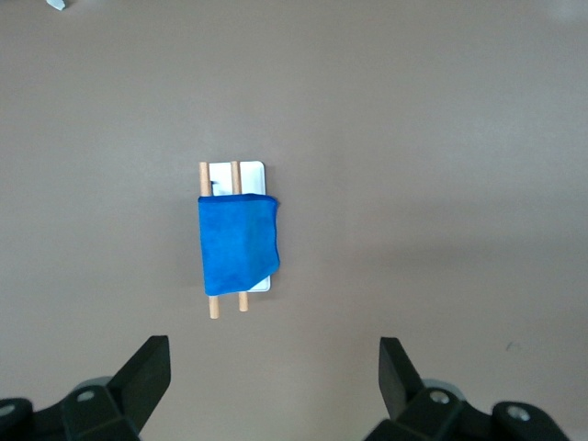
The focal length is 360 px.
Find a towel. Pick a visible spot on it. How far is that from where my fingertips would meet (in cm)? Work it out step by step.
Where the fingertips would meet: at (274, 359), depth ≈ 16.4 cm
Towel: at (237, 222), depth ≈ 54.2 cm
Forward = object depth - fingertip depth = 54.2 - 16.4 = 37.8 cm
Right of the fingertips ≈ -8.0 cm
Down from the fingertips ≈ -6.5 cm
Straight-line distance = sqrt(forward^2 + right^2 + down^2) = sqrt(37.8^2 + (-8.0)^2 + (-6.5)^2) = 39.2 cm
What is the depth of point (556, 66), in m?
0.609
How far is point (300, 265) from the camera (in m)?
0.668
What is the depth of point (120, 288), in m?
0.690
